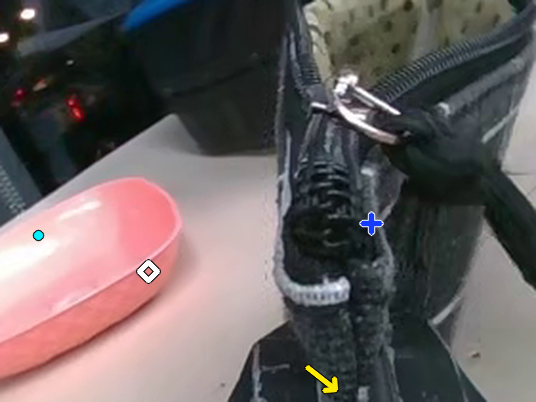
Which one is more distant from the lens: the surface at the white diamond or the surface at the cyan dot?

the surface at the cyan dot

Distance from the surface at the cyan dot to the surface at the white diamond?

about 0.117 meters

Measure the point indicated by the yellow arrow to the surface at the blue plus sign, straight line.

about 0.017 meters

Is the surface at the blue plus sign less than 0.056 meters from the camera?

no

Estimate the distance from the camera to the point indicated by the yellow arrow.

about 0.070 meters

